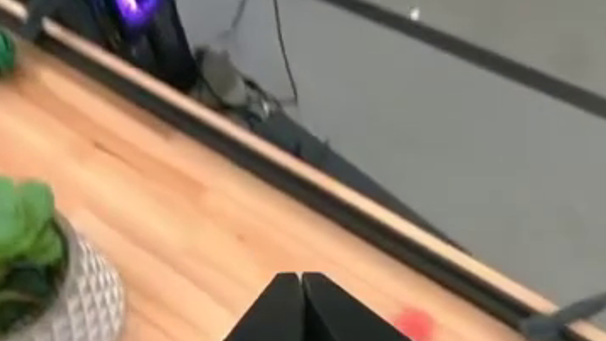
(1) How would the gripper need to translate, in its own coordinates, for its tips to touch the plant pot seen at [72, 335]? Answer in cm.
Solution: 15.7 left / 20.0 down / 28.4 forward
